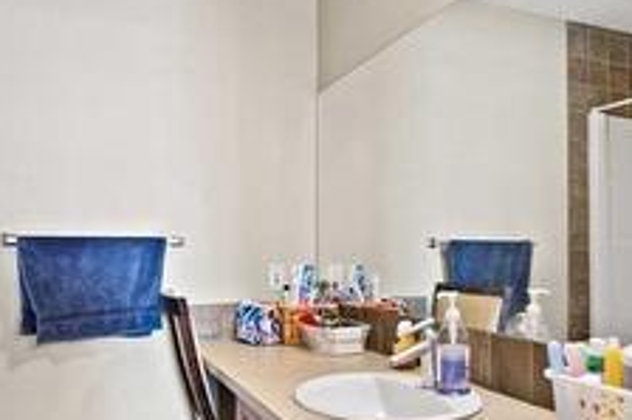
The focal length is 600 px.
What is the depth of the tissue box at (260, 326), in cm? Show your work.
Opposite edges: (233, 323), (279, 324)
Real size ≈ 16.7 cm
Size in the image = √((279 − 233)² + (324 − 323)²) = 46 px
Depth = focal length × real size ÷ size in the image = 600 × 16.7 ÷ 46 = 217.8 cm
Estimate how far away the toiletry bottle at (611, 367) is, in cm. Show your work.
Opposite edges: (613, 339), (613, 387)
Real size ≈ 7.8 cm
Size in the image = 387 − 339 = 48 px
Depth = focal length × real size ÷ size in the image = 600 × 7.8 ÷ 48 = 97.5 cm
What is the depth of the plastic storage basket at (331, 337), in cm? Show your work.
Opposite edges: (302, 339), (367, 338)
Real size ≈ 21.2 cm
Size in the image = √((367 − 302)² + (339 − 338)²) = 65 px
Depth = focal length × real size ÷ size in the image = 600 × 21.2 ÷ 65 = 195.7 cm
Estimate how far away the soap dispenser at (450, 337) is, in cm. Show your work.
Opposite edges: (453, 291), (452, 394)
Real size ≈ 23.4 cm
Size in the image = √((453 − 452)² + (394 − 291)²) = 103 px
Depth = focal length × real size ÷ size in the image = 600 × 23.4 ÷ 103 = 136.3 cm
